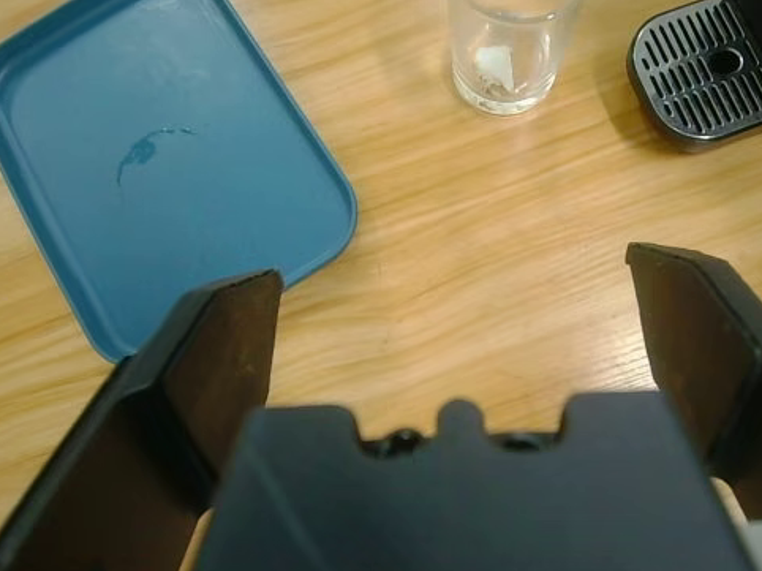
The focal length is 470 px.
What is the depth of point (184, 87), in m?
0.293
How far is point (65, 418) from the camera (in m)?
0.265
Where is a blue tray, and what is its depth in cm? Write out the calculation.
Pixel: (162, 160)
Edges: (32, 229), (281, 83)
Apparent size = √((281 - 32)² + (229 - 83)²) = 289 px
Physical size ≈ 17.2 cm
Depth = focal length × physical size / apparent size = 470 × 17.2 / 289 = 28.0 cm
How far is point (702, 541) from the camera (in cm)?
4.2
